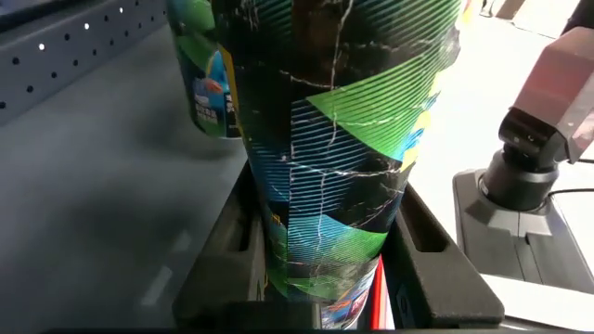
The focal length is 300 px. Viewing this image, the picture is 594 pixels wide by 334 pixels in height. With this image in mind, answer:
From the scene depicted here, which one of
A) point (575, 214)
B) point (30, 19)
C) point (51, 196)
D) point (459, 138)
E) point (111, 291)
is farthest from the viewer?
point (459, 138)

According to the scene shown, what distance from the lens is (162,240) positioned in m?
0.195

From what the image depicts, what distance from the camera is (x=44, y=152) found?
0.235m

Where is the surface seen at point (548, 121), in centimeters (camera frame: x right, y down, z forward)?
(28.0, -5.7, 33.7)

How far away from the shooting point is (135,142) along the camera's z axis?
256 millimetres

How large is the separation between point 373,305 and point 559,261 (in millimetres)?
342

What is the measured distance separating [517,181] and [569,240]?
10.4 cm

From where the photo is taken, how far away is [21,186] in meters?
0.212

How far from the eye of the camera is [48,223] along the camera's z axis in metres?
0.194

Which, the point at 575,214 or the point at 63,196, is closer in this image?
the point at 63,196

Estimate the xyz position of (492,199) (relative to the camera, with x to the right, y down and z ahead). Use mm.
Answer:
(280, 38, 436)

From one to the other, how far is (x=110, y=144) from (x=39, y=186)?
0.058 meters

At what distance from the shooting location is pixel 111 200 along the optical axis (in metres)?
0.212

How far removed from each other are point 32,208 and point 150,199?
0.073m

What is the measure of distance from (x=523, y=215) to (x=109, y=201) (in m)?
0.495

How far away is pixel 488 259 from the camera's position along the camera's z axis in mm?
374

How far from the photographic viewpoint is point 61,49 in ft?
0.921

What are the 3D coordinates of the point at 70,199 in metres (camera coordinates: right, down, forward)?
(-0.156, 0.019, 0.209)

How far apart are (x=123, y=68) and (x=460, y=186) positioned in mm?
483

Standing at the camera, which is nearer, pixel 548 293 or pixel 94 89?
pixel 94 89

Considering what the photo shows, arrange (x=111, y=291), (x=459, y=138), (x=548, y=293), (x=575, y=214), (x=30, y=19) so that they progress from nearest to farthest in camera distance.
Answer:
(x=111, y=291)
(x=30, y=19)
(x=548, y=293)
(x=575, y=214)
(x=459, y=138)

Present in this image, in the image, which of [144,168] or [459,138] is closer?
[144,168]

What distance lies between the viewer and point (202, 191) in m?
0.227
